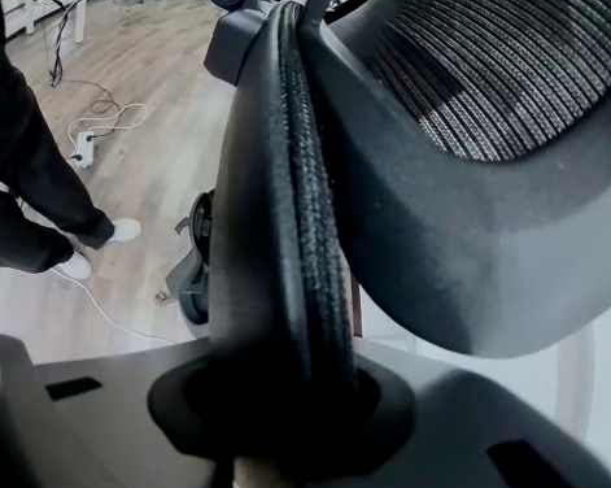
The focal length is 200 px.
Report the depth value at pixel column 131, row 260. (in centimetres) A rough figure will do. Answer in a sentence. From the lens, pixel column 131, row 260 is about 73 centimetres away.
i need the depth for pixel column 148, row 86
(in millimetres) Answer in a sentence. From the viewpoint of this photo, pixel column 148, row 86 is 930 millimetres away.
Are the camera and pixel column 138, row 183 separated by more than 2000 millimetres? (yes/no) No
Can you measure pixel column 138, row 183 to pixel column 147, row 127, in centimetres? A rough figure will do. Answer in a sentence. The 3D distance between pixel column 138, row 183 and pixel column 147, row 127 comes to 43 centimetres.
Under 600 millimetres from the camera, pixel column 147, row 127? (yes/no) No
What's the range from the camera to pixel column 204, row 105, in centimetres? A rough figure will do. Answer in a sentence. The z-distance from the camera to pixel column 204, row 105 is 123 centimetres.
